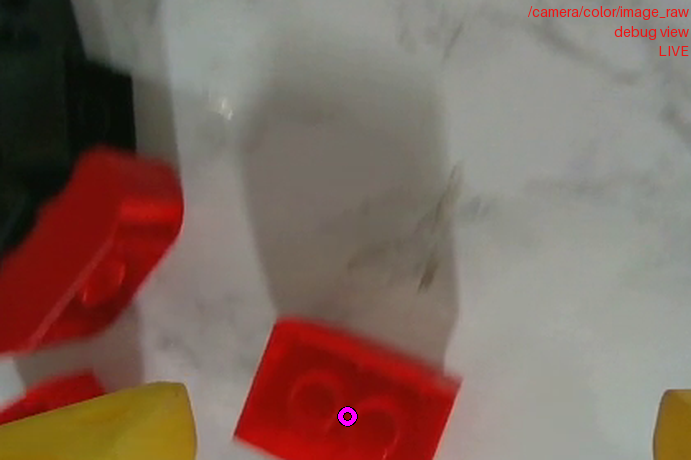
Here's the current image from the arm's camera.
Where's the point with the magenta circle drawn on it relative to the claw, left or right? left
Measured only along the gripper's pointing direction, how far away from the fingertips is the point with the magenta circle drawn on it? approx. 4.7cm
